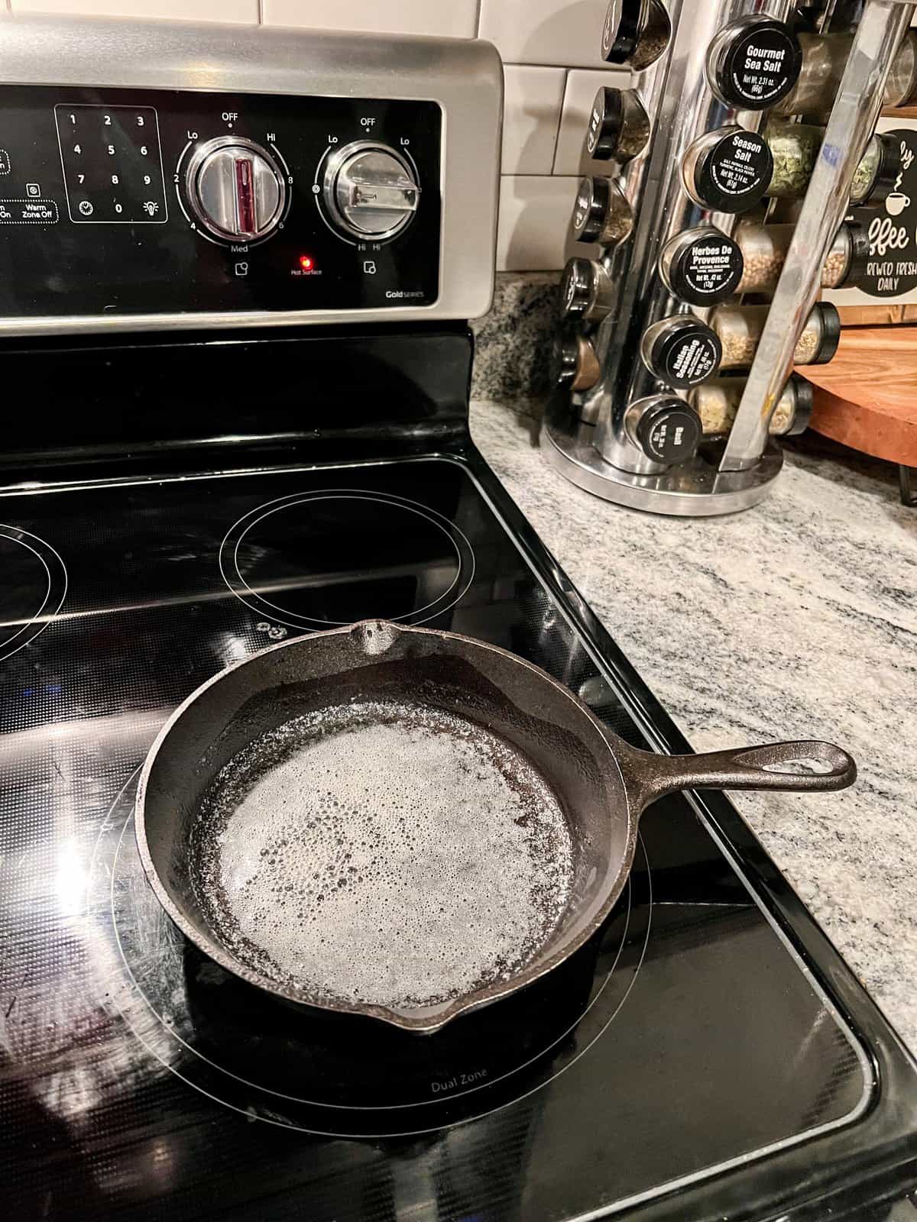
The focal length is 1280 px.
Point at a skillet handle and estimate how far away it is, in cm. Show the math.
Pixel: (737, 771)
Opposite edges: (625, 776), (855, 764)
Size in the image = √((855 − 625)² + (776 − 764)²) = 230 px
Actual size ≈ 9.3 cm
Distance from the camera = focal length × actual size ÷ size in the image = 1280 × 9.3 ÷ 230 = 51.8 cm
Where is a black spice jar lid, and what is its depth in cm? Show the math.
Pixel: (755, 63)
Opposite edges: (721, 99), (786, 26)
Size in the image = √((786 − 721)² + (99 − 26)²) = 98 px
Actual size ≈ 4.8 cm
Distance from the camera = focal length × actual size ÷ size in the image = 1280 × 4.8 ÷ 98 = 62.7 cm
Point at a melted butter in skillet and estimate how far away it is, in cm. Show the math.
Pixel: (380, 857)
Opposite edges: (189, 846), (571, 864)
Size in the image = √((571 − 189)² + (864 − 846)²) = 382 px
Actual size ≈ 15.7 cm
Distance from the camera = focal length × actual size ÷ size in the image = 1280 × 15.7 ÷ 382 = 52.6 cm
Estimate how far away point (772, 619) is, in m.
0.718
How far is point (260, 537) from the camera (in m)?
0.736
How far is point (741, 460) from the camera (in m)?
0.819
